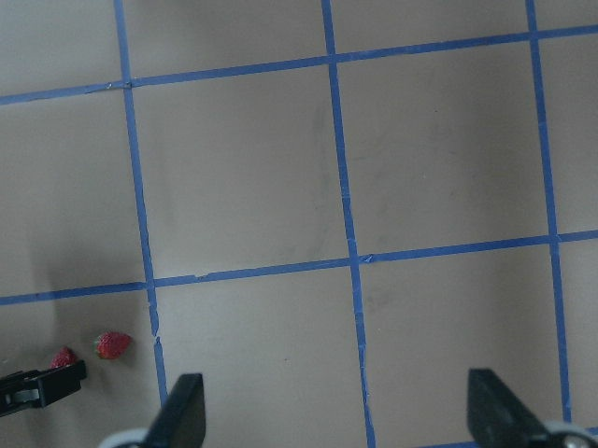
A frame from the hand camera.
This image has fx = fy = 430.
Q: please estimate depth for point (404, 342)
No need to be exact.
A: The camera is 20 inches from point (404, 342).
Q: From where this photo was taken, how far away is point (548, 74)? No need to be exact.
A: Depth: 20 inches.
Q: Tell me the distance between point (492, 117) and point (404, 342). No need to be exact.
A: 11 inches
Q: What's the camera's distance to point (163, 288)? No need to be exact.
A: That's 20 inches.
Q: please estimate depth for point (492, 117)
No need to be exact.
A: Roughly 20 inches.
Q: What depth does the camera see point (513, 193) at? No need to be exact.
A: Close to 20 inches.
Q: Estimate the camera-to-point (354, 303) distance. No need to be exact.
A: Maybe 20 inches.
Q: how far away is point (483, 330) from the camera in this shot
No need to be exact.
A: I'd estimate 20 inches.
